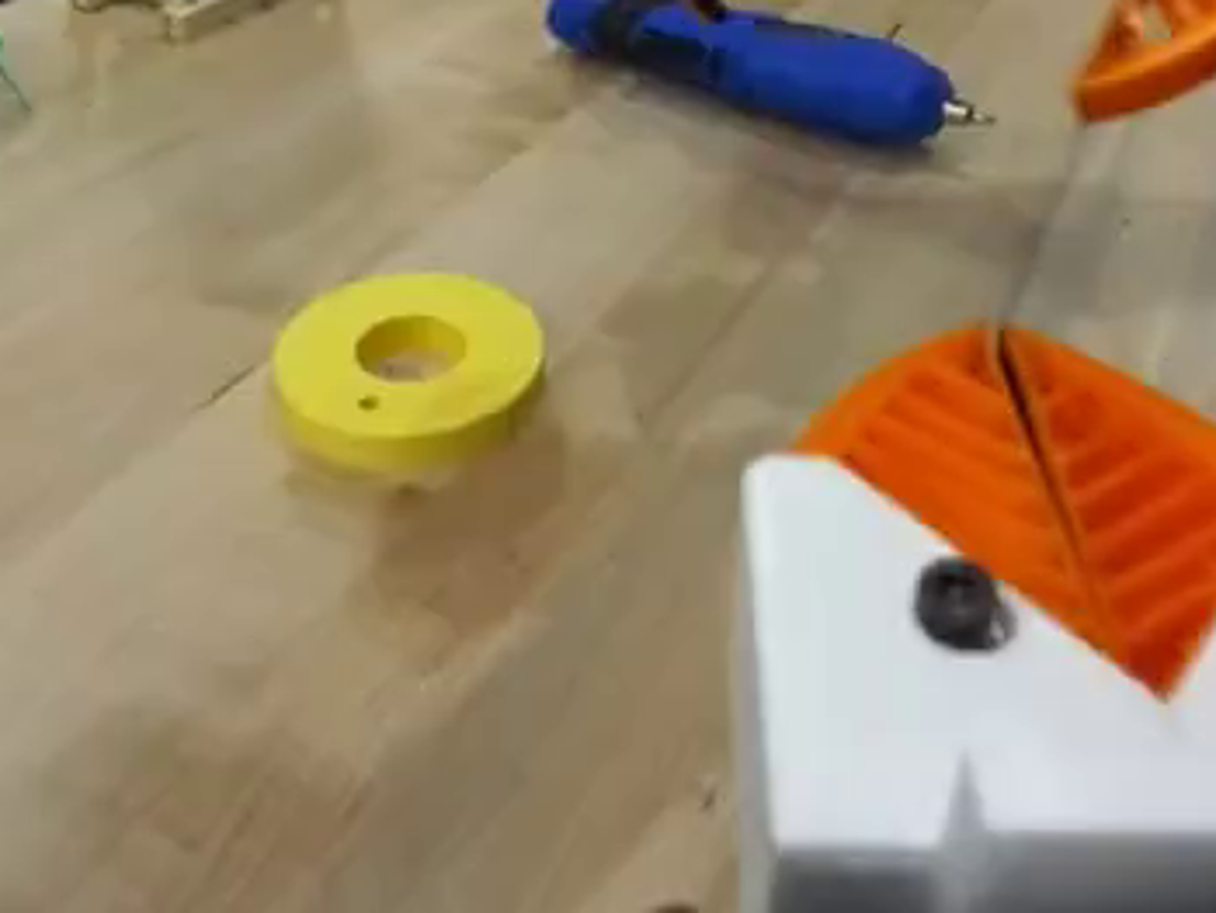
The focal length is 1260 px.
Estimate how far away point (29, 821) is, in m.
0.299
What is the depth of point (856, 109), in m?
0.567
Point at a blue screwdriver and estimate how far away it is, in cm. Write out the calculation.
Position in the image: (752, 64)
Endpoints: (542, 18), (962, 111)
Size in pixels = √((962 - 542)² + (111 - 18)²) = 430 px
Physical size ≈ 21.4 cm
Depth = focal length · physical size / size in pixels = 1260 · 21.4 / 430 = 62.7 cm
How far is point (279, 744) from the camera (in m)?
0.320
